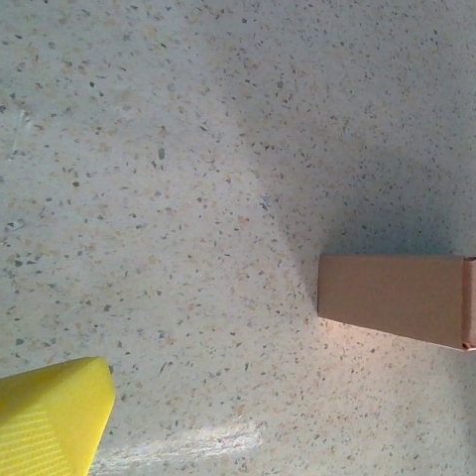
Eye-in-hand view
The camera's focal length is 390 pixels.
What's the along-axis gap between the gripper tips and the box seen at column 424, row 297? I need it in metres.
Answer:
0.084 m
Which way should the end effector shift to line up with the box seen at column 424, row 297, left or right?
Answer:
right
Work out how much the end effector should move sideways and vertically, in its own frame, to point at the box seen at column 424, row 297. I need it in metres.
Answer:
right: 0.059 m / down: 0.036 m
